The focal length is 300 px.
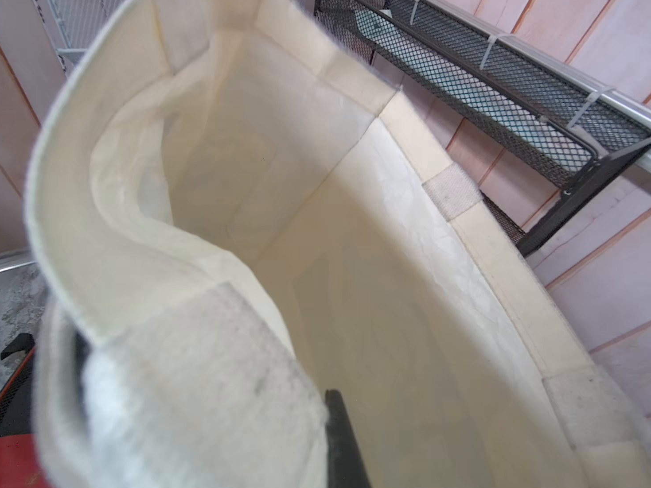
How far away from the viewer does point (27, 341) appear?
15.20 inches

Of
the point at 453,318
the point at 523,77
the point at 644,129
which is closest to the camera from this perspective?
the point at 453,318

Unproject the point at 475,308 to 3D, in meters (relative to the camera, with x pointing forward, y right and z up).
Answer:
(0.179, 0.091, -0.037)

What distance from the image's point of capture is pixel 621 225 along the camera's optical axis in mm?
305

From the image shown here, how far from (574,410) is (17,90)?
0.626 meters

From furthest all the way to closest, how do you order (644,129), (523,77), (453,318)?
(523,77)
(644,129)
(453,318)

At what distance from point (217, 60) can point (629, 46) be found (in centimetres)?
37.5

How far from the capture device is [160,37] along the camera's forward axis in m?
0.116

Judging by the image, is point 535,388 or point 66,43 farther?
point 66,43

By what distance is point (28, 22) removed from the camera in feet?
1.142

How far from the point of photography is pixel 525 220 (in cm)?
38.3

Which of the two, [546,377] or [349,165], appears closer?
[546,377]

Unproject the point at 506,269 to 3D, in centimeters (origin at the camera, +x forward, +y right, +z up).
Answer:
(16.9, 10.4, -1.4)

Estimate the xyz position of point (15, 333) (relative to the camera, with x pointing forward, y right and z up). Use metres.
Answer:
(0.408, -0.419, -0.113)

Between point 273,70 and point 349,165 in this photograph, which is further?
point 349,165

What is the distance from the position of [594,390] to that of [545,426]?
0.029 metres

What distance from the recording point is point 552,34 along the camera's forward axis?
0.322 meters

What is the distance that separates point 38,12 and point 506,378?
22.43 inches

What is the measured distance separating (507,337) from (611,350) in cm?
28.8

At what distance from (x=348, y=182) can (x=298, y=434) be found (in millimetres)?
177

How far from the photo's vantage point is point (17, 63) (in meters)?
0.367

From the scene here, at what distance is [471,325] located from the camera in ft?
0.596

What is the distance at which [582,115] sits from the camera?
27.4 centimetres
